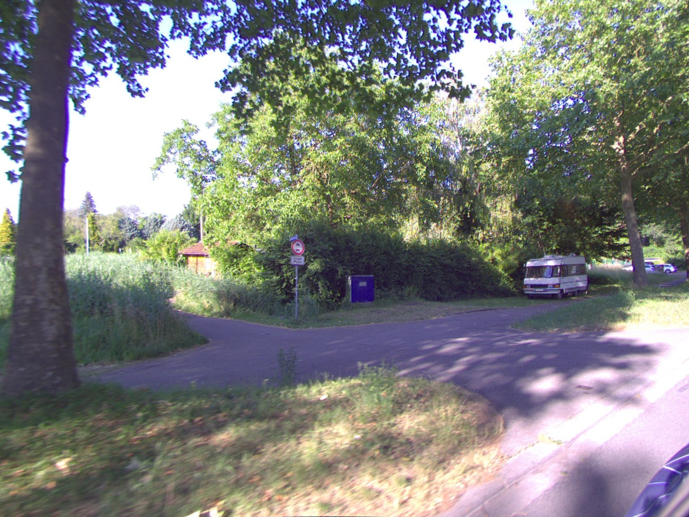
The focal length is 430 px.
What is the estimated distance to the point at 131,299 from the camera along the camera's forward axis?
12.8 meters

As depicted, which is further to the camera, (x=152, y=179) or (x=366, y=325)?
(x=152, y=179)

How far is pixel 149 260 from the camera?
25.0 m

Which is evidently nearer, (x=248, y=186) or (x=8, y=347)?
(x=8, y=347)

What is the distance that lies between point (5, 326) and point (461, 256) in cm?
2195

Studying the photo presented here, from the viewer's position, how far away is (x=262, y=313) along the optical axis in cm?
1778

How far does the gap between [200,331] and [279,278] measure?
20.3ft

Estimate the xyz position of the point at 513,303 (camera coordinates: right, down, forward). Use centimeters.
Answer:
(872, 221, 2228)

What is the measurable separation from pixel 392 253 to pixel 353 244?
2.89 meters

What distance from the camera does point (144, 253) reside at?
27448mm

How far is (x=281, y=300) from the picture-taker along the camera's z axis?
19.6 meters

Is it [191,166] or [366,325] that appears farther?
[191,166]

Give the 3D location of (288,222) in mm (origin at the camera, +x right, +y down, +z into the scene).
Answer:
(-2395, -1497, 18267)

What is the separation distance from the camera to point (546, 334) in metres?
10.1

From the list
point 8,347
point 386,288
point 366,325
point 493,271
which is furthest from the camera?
point 493,271

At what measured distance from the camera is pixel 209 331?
14.0 m

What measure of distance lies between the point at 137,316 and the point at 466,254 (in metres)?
20.0

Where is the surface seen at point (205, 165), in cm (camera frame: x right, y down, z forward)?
(-781, -503, 2369)

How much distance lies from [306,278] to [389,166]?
30.2 feet

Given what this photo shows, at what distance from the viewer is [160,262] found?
1035 inches

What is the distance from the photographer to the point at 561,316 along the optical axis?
12.4 meters

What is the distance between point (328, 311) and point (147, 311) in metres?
8.13

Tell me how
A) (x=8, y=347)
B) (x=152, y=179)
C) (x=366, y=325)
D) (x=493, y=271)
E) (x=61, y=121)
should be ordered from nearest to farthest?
(x=61, y=121)
(x=8, y=347)
(x=366, y=325)
(x=152, y=179)
(x=493, y=271)
